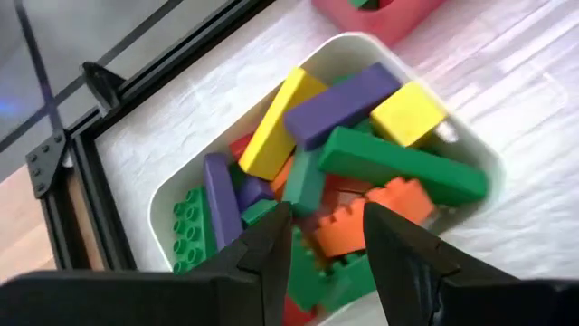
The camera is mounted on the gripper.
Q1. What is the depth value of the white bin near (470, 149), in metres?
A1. Roughly 0.167 m.

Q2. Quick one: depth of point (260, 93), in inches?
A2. About 11.6 in.

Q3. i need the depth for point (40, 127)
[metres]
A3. About 1.640 m from the camera.

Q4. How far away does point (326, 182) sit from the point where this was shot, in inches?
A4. Roughly 7.8 in from the viewpoint.

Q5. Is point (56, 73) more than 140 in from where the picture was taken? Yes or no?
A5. no

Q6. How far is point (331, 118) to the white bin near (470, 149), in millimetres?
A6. Around 82 mm.

